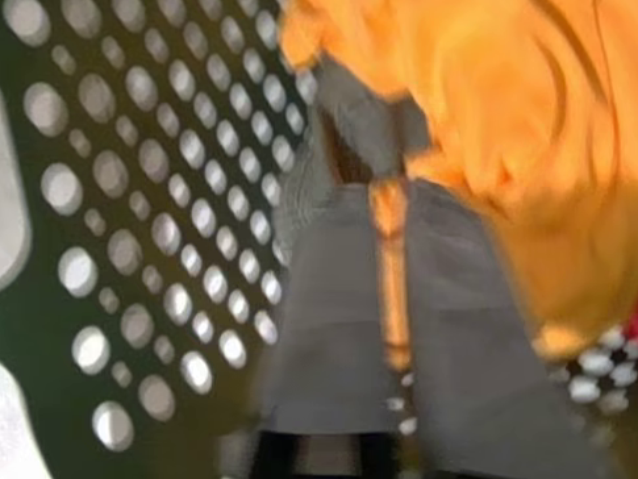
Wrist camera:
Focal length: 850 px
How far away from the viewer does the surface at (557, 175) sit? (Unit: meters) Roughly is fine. 0.42 m
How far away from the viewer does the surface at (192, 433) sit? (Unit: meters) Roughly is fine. 0.47 m
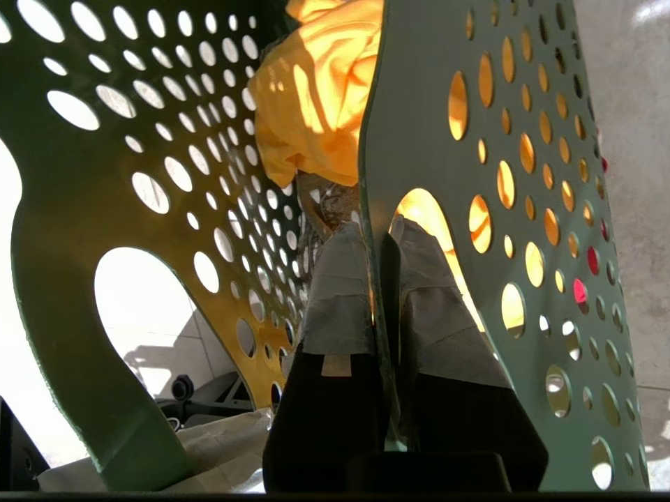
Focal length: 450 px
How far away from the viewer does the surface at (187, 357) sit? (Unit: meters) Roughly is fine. 0.72 m
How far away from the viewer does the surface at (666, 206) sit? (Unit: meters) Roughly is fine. 0.43 m
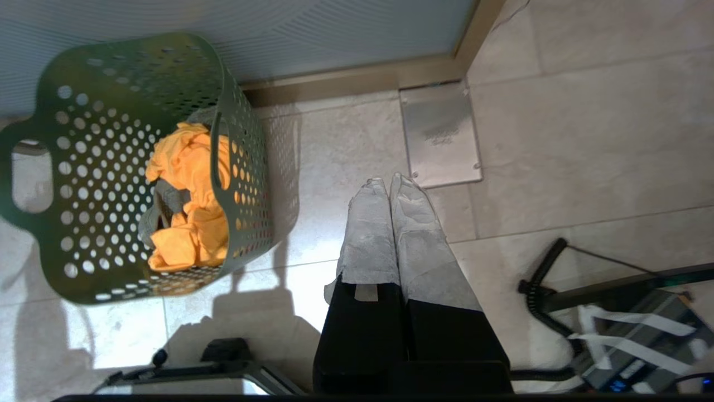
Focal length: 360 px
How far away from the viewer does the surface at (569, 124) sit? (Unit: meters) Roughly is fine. 0.81 m
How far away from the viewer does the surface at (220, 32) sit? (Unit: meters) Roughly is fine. 0.56 m
